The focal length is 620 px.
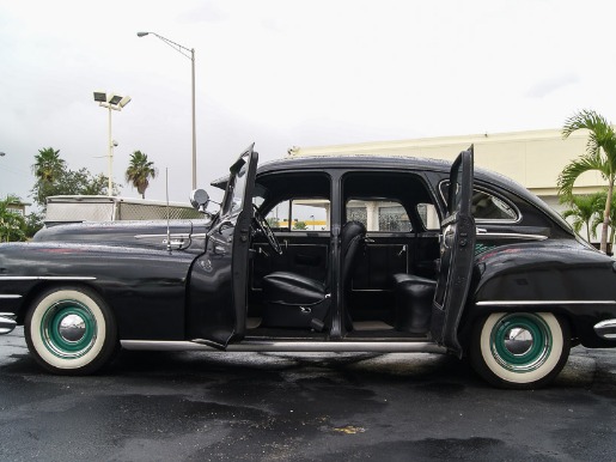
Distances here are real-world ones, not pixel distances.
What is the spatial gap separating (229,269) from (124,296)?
2.85 ft

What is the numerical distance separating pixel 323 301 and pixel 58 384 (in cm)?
211

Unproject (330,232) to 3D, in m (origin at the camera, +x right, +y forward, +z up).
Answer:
(0.18, 4.82, -0.01)

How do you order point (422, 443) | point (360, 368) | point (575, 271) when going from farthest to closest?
point (360, 368)
point (575, 271)
point (422, 443)

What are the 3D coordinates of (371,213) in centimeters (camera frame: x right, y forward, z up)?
(61, 592, 17)

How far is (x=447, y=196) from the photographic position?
499 centimetres

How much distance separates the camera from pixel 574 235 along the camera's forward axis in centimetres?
508

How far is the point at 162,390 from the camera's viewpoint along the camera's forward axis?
15.2ft

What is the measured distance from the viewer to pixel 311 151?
82.5 feet

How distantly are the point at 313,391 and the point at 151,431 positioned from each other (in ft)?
4.46

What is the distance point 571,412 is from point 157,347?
9.92 feet

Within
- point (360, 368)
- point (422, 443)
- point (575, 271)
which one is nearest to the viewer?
point (422, 443)

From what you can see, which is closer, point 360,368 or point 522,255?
point 522,255

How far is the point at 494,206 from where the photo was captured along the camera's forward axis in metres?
5.06

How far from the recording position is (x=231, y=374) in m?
5.25

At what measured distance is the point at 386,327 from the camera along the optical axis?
16.8 feet

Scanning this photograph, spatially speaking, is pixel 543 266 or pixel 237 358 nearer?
pixel 543 266

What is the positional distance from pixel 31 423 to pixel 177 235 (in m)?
1.90

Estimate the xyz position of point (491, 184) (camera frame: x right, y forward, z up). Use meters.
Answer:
(1.53, 5.10, 0.38)

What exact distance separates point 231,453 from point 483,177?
122 inches

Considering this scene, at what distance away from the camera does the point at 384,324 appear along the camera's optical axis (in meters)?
5.28

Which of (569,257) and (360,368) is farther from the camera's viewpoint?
(360,368)

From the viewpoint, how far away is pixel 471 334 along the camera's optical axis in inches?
185
